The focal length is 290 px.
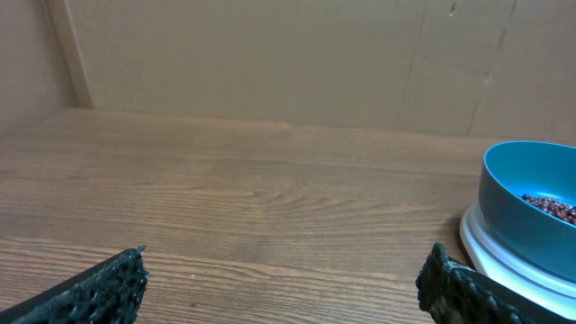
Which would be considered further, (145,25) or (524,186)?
(145,25)

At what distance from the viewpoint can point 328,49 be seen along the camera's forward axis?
538mm

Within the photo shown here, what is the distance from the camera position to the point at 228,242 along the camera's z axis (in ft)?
1.04

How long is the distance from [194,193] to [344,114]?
345 millimetres

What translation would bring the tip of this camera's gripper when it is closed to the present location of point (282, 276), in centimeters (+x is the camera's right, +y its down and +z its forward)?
(-0.6, 7.6, 18.7)

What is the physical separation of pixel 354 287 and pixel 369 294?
15mm

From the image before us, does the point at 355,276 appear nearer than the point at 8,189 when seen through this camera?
Yes

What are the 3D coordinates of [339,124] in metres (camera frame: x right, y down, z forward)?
(0.105, -0.079, 0.608)

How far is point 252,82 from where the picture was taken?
0.58 meters

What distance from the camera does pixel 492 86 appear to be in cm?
54.7

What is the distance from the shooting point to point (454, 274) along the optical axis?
0.269 feet

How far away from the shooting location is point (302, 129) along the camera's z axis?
58.2 centimetres

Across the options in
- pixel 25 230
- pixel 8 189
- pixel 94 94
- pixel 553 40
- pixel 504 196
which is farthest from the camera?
pixel 94 94

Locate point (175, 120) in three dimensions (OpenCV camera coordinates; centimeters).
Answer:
(-23.6, -8.8, 60.2)

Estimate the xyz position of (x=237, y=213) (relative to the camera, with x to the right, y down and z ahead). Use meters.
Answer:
(-0.064, 0.062, 0.359)

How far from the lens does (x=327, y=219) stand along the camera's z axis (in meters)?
0.36

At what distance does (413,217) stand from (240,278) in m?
0.22

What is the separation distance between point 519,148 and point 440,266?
32.9cm

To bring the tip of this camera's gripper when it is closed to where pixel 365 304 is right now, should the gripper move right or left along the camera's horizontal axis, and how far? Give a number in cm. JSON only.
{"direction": "right", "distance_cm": 7.0}

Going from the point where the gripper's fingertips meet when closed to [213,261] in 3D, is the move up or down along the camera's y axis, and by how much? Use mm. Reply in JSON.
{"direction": "down", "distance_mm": 66}

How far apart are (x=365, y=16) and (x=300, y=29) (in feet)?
0.38

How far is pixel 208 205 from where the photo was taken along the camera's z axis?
370mm

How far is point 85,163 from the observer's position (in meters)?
0.45

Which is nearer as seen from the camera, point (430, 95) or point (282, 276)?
point (282, 276)

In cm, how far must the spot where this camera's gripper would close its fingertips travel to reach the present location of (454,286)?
4.9

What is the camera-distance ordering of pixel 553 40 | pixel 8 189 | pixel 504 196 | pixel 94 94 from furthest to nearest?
pixel 94 94, pixel 553 40, pixel 8 189, pixel 504 196

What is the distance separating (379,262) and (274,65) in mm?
408
